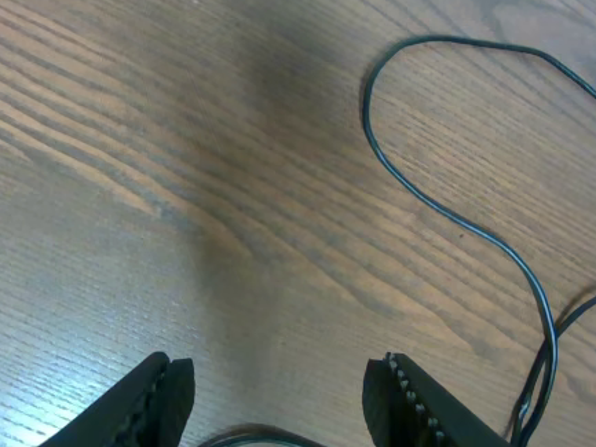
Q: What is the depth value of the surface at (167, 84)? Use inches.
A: 10.5 inches
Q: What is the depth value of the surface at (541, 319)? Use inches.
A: 12.6 inches
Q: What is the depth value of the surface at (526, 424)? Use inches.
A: 12.0 inches
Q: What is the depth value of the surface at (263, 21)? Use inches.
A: 11.4 inches
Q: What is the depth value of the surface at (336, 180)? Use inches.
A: 11.4 inches
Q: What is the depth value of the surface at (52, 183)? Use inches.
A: 9.5 inches
